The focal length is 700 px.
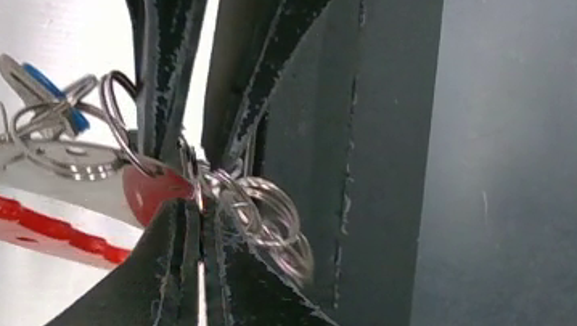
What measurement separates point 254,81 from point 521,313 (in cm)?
49.0

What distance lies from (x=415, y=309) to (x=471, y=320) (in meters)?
0.057

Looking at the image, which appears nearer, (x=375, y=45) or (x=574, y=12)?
(x=375, y=45)

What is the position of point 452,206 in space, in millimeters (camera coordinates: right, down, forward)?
(114, 30, 512)

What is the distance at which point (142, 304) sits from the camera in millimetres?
87

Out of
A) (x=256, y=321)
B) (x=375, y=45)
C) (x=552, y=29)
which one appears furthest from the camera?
(x=552, y=29)

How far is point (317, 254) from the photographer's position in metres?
0.449

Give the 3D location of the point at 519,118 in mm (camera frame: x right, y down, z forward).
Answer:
(171, -34, 543)

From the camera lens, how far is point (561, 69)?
0.564 m

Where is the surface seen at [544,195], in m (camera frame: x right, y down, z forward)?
(0.195, 0.024, 0.564)

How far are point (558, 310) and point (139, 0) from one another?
0.545 m

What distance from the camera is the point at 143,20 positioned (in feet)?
0.378

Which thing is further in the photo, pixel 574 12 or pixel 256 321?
pixel 574 12

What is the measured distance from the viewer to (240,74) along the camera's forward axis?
126 mm

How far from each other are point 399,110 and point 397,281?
11.6 cm

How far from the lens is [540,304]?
57.2 cm

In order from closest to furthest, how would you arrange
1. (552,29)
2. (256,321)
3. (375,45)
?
(256,321) → (375,45) → (552,29)

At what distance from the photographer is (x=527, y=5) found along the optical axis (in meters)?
0.539

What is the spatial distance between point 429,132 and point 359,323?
0.454ft

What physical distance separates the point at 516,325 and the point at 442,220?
0.382ft

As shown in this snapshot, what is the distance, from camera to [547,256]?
571 mm

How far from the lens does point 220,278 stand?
98 millimetres
